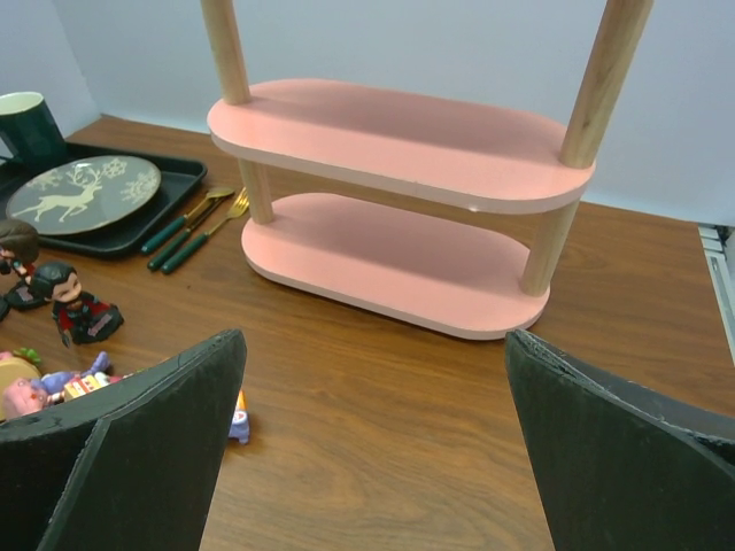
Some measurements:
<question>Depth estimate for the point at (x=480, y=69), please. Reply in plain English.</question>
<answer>The point at (x=480, y=69) has a depth from the camera of 640 mm.</answer>
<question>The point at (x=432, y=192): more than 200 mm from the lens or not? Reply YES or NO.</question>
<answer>YES</answer>
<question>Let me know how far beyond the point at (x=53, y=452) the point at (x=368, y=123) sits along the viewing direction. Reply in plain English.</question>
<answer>The point at (x=368, y=123) sits deeper in the scene than the point at (x=53, y=452), by 394 mm.</answer>
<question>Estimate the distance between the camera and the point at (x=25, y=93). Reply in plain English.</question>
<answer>Looking through the camera, the point at (x=25, y=93) is about 718 mm away.</answer>
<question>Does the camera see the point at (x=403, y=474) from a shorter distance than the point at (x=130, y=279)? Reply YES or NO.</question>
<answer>YES</answer>
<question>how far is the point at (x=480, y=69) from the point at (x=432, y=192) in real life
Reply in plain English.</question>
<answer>Taking depth into account, the point at (x=432, y=192) and the point at (x=480, y=69) are 360 mm apart.</answer>
